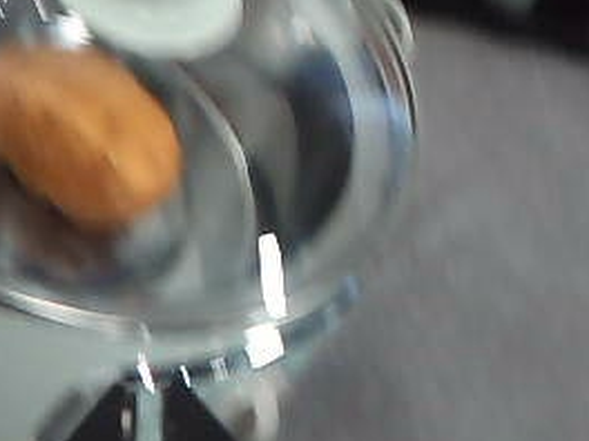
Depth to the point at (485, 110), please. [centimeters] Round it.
66 centimetres
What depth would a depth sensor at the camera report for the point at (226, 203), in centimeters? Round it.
46 centimetres
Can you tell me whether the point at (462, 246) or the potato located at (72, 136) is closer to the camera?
the potato located at (72, 136)
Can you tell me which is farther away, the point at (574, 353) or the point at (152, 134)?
the point at (574, 353)
